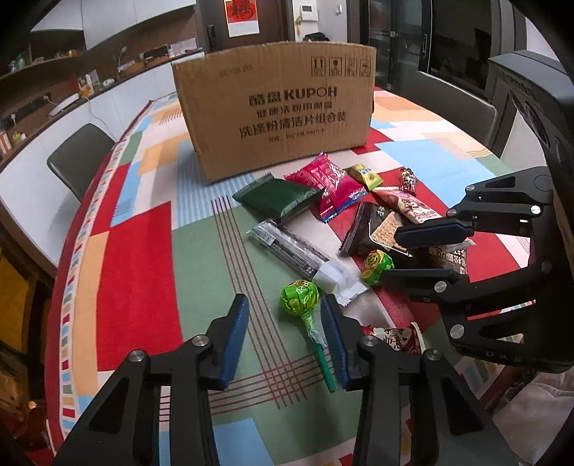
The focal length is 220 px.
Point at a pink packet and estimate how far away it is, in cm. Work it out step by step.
Position in the image: (328, 182)
Edge pixels: (308, 164), (347, 208)
Apparent size = √((347 - 308)² + (208 - 164)²) = 59 px
True size ≈ 5.9 cm
Depth = focal length × true size / apparent size = 220 × 5.9 / 59 = 22.0 cm
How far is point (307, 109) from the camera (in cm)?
21.8
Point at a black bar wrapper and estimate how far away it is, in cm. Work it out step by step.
Position in the image: (287, 247)
Edge pixels: (299, 273), (316, 248)
Apparent size = √((316 - 299)² + (273 - 248)²) = 30 px
True size ≈ 2.3 cm
Depth = focal length × true size / apparent size = 220 × 2.3 / 30 = 16.9 cm
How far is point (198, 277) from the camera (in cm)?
17.6
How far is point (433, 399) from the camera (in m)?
0.044
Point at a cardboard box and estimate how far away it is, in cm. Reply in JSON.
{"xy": [276, 107], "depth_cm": 20.5}
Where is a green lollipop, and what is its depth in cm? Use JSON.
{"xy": [300, 296], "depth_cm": 13.7}
